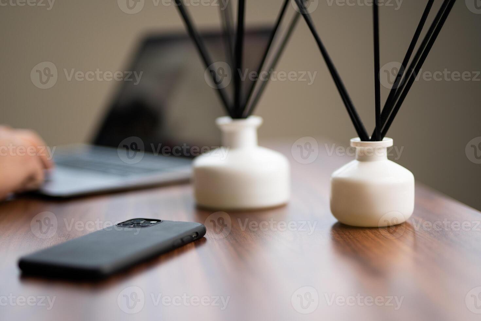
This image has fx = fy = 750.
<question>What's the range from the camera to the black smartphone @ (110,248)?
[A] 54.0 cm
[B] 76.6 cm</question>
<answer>[A] 54.0 cm</answer>
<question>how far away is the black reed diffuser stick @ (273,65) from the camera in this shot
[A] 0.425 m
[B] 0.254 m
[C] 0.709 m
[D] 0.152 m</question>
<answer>[C] 0.709 m</answer>
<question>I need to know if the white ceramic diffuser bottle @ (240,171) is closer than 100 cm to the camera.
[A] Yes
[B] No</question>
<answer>[A] Yes</answer>
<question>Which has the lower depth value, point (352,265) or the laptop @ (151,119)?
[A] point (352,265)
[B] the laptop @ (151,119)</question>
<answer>[A] point (352,265)</answer>
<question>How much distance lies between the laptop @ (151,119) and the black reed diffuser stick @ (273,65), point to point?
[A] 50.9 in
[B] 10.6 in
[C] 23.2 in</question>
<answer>[B] 10.6 in</answer>
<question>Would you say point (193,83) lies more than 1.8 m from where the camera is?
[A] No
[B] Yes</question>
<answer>[A] No</answer>
